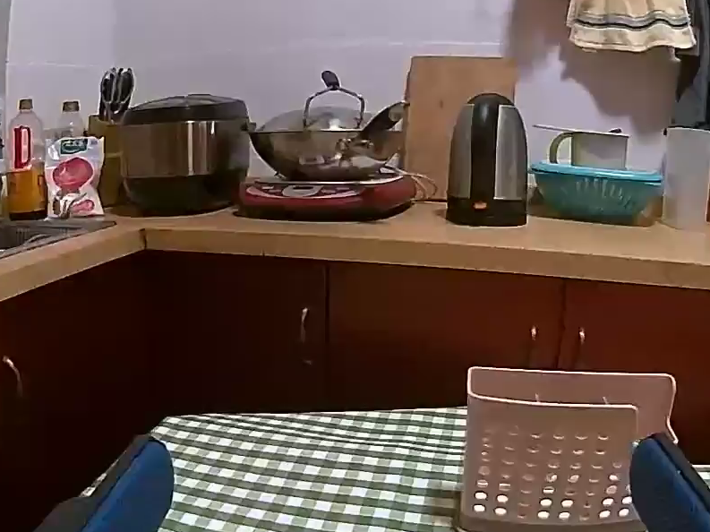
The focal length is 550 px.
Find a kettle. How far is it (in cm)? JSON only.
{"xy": [490, 135], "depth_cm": 90.2}
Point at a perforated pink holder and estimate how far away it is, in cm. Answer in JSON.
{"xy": [549, 438], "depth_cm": 41.9}
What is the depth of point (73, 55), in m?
1.283
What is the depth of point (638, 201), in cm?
102.6
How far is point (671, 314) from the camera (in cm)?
76.8
